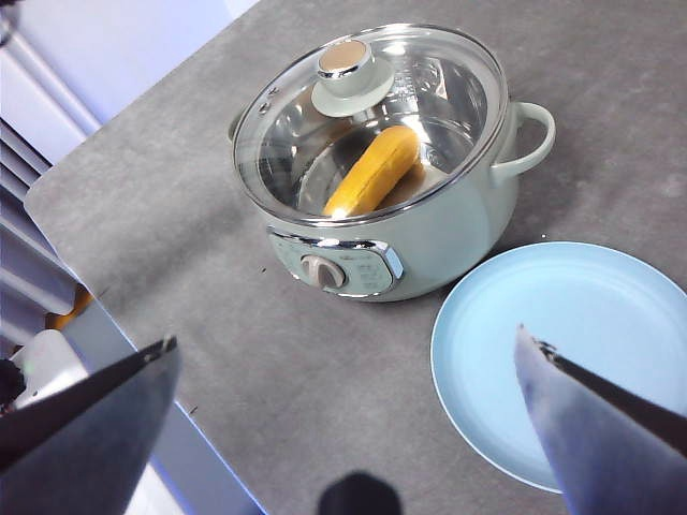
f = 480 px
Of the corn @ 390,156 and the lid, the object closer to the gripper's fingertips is the corn.
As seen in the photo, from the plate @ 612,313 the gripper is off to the left.
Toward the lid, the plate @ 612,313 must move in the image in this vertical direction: up.
